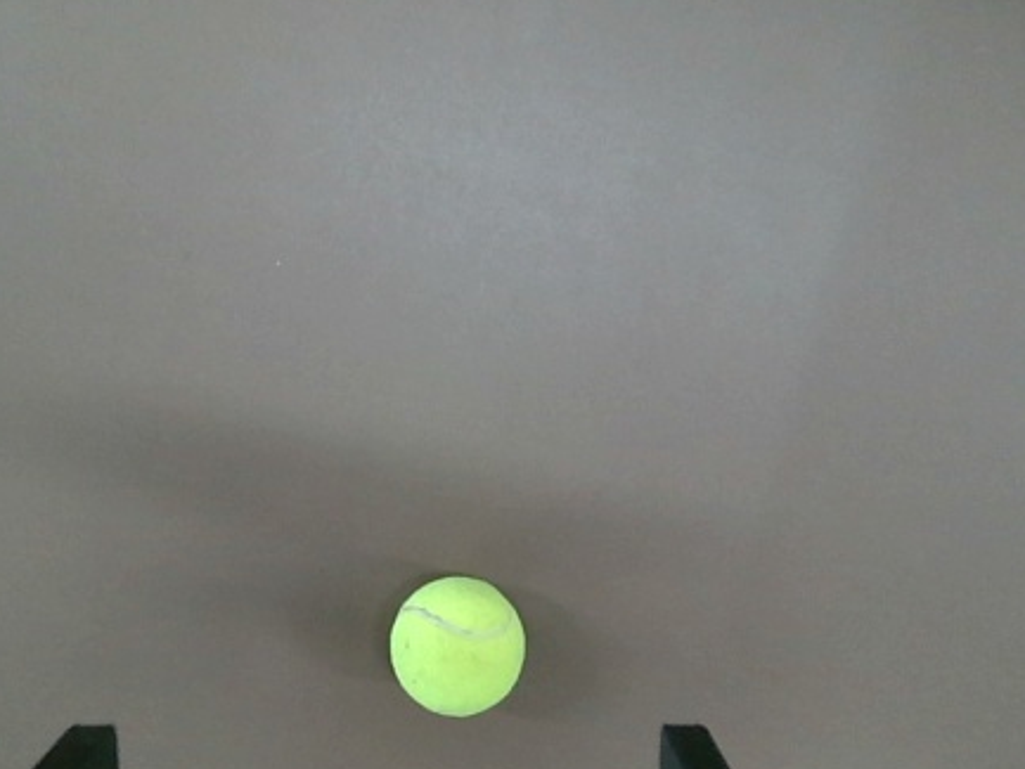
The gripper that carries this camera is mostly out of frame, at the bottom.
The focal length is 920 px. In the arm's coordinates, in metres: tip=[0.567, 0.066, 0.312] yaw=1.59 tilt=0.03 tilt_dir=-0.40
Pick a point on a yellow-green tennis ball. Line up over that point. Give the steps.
Yellow-green tennis ball: pixel (455, 637)
Spot straight below the gripper: (439, 439)
Gap right in the picture ≈ 0.007 m
Gap up in the picture ≈ -0.098 m
Picture right, in the arm's axes = (cos(yaw), sin(yaw)) = (cos(1.59), sin(1.59)) = (-0.019, 1.000)
Picture up, in the arm's axes = (-sin(yaw), cos(yaw)) = (-1.000, -0.019)
Move = gap right × picture right + gap up × picture up = 0.007 × (-0.019, 1.000) + (-0.098) × (-1.000, -0.019) = (0.098, 0.009) m
New position = tip + move = (0.567, 0.066) + (0.098, 0.009) = (0.665, 0.075) m
Length of the move = √(0.098² + 0.009²) = 0.098 m
Lined up already (within 0.02 m)? 0.098 ≥ 0.02, so no
